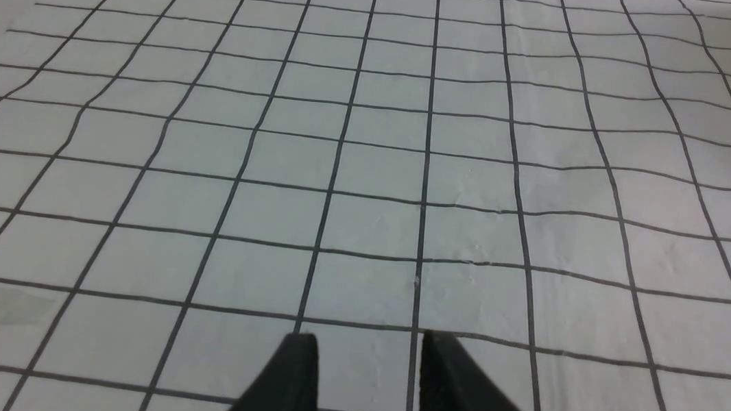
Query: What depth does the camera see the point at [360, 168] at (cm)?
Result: 33.5 cm
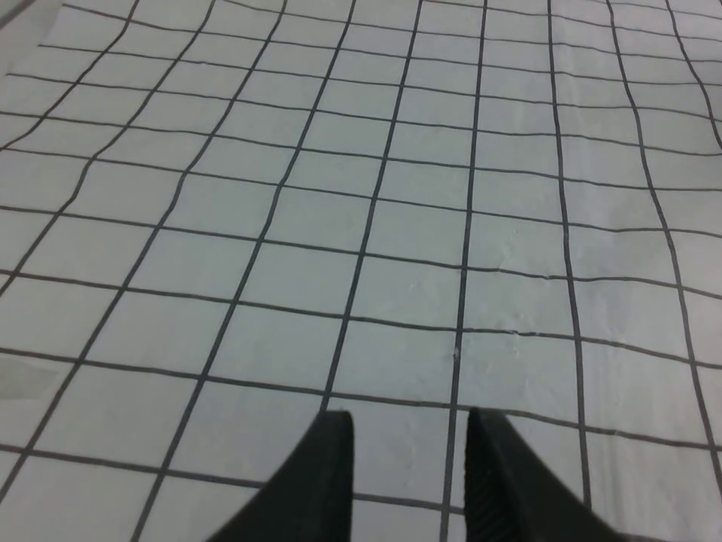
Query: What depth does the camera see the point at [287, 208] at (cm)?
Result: 34.3 cm
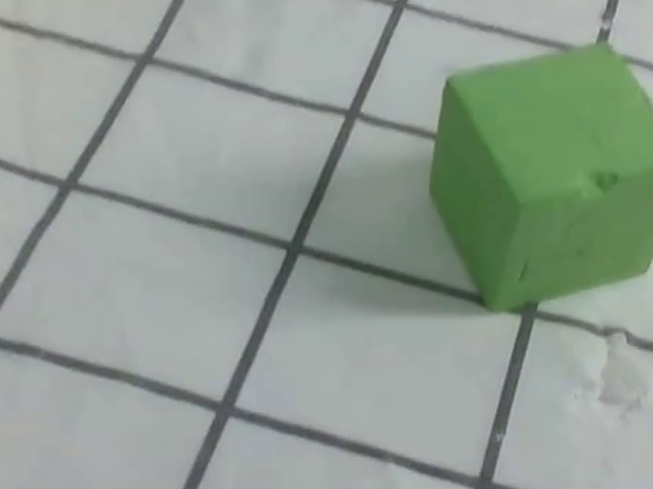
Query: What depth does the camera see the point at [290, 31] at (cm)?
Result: 29.5 cm
